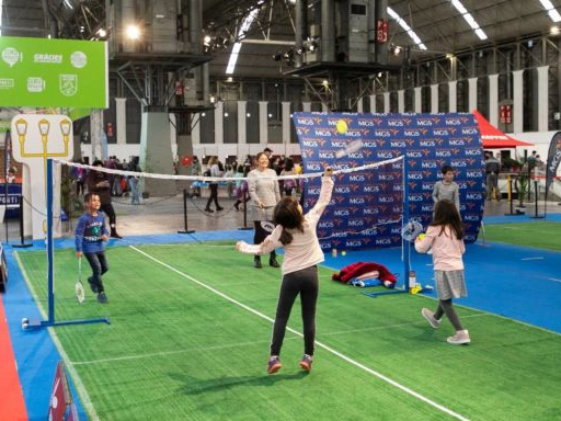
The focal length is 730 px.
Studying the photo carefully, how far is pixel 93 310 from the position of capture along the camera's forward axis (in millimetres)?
9353

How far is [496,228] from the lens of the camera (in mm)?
19488

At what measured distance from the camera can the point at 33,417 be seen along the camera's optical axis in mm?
5501

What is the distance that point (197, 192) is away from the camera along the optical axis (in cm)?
3363

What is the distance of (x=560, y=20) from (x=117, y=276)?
108 ft

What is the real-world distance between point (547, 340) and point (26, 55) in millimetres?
14249

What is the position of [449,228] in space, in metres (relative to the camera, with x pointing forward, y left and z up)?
(7.66, -1.77, -0.19)

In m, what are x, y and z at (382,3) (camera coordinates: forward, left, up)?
(26.63, -3.73, 7.53)

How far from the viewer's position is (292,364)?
6.90 metres

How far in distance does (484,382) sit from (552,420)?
96 centimetres

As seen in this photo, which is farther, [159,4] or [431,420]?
[159,4]

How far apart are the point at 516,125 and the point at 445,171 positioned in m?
29.7

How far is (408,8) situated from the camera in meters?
44.5

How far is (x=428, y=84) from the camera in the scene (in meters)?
48.9

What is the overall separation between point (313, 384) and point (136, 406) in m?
1.52

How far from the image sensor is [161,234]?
1829 centimetres

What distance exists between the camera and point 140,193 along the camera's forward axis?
30902 mm

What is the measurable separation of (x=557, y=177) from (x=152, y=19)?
16.6 metres

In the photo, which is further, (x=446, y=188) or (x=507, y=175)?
(x=507, y=175)

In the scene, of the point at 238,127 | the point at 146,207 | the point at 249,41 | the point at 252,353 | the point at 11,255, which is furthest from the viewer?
the point at 238,127

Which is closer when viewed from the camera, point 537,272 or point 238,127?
point 537,272

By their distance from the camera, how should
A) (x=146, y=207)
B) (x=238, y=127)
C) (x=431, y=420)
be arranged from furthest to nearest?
(x=238, y=127), (x=146, y=207), (x=431, y=420)

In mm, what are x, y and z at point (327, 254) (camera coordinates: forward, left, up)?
(14631, -932, -889)
